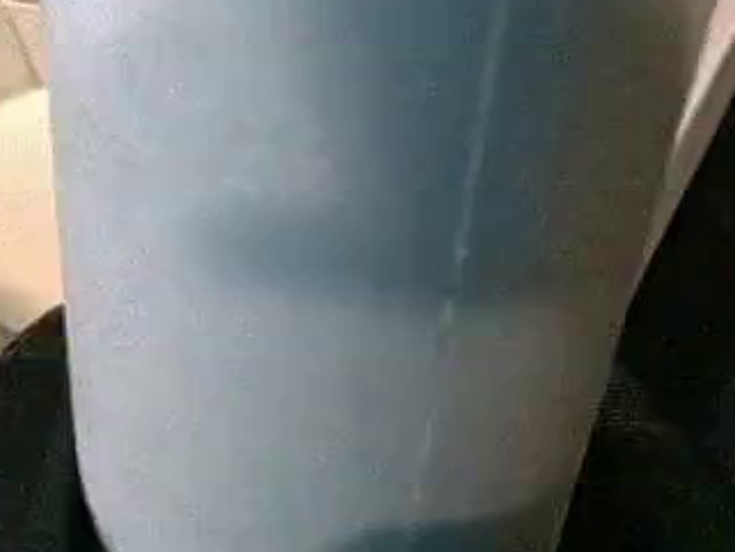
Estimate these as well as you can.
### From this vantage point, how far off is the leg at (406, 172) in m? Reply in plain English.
0.050 m from the camera.

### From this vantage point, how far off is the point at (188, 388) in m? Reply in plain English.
0.057 m from the camera.

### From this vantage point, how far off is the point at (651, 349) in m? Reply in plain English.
0.224 m from the camera.

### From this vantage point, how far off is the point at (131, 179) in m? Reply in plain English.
0.053 m from the camera.

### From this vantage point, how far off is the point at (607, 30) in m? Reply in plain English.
0.049 m from the camera.

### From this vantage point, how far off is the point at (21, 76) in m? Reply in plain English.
0.310 m from the camera.

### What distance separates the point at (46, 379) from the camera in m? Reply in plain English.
Looks like 0.077 m.

